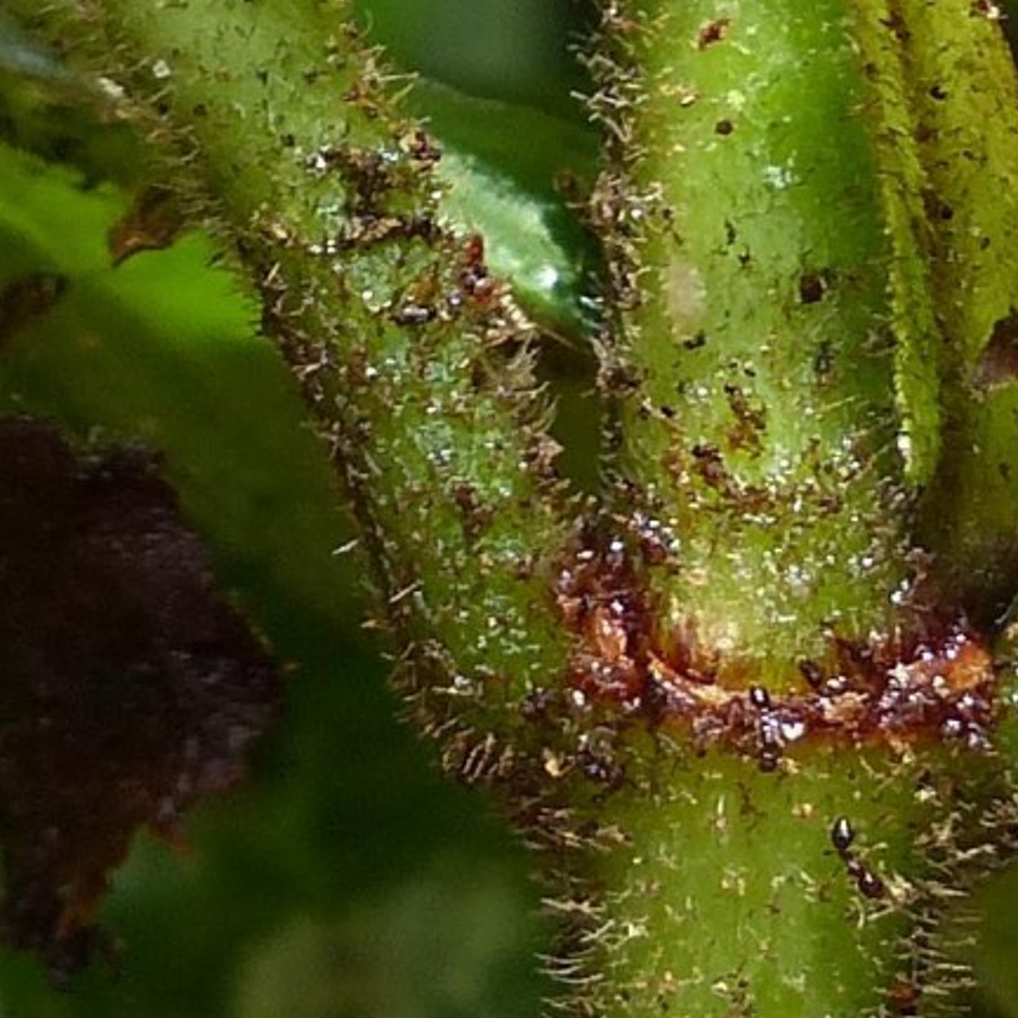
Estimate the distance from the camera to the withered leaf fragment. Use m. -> 0.202 m
